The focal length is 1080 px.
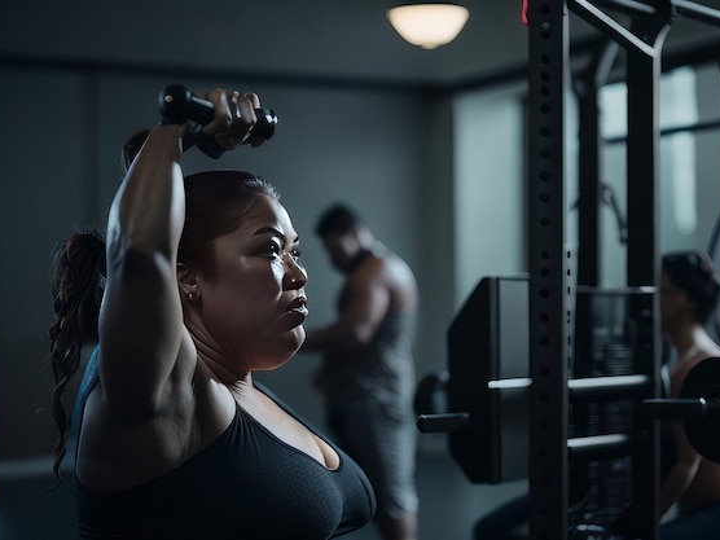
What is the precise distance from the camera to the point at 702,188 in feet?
19.6

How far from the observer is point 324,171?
7.48 metres

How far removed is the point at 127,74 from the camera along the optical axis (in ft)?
22.5

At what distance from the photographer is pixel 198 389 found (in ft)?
4.18

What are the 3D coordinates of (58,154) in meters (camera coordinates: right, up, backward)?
(-1.87, 0.72, -6.73)

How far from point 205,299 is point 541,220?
585mm

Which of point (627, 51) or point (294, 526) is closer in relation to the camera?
point (294, 526)

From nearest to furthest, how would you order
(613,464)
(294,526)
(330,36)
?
(294,526)
(613,464)
(330,36)

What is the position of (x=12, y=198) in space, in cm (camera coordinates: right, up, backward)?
(-211, 43, -658)

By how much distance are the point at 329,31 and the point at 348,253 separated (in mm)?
2436

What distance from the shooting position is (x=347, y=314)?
4.17 meters

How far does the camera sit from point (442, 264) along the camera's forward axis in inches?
304

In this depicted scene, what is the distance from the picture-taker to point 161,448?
1210 mm

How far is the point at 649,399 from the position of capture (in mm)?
2004

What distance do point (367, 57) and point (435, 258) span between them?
1.58 meters

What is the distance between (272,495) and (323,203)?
620 centimetres

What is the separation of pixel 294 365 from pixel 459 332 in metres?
5.44

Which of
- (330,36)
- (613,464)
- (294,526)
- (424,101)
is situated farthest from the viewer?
(424,101)

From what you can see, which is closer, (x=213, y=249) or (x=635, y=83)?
(x=213, y=249)

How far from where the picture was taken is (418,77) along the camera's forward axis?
301 inches

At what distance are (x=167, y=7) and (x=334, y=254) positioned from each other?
2.20 meters

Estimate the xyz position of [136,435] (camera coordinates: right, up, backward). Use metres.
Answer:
(-0.25, -0.18, -1.19)

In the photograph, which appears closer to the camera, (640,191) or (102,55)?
(640,191)
